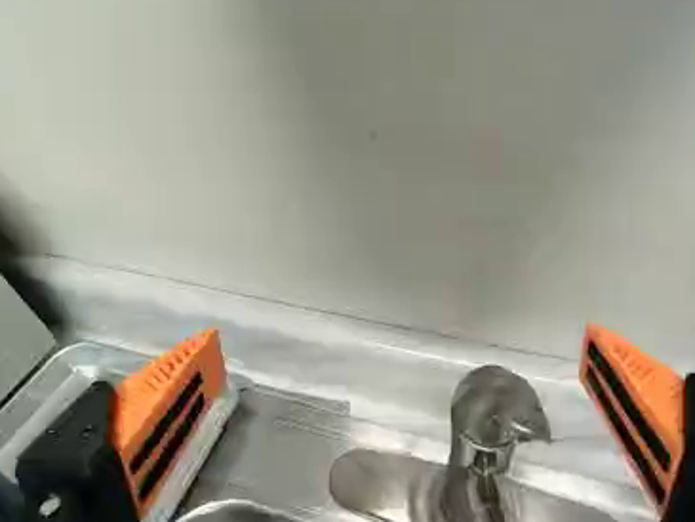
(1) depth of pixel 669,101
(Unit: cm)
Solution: 22.5
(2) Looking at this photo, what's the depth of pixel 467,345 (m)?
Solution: 0.419
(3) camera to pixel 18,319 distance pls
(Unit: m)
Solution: 0.511
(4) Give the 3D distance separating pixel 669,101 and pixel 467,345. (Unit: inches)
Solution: 10.3
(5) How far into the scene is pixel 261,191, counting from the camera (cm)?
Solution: 38.0
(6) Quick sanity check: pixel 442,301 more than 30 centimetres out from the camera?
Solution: Yes
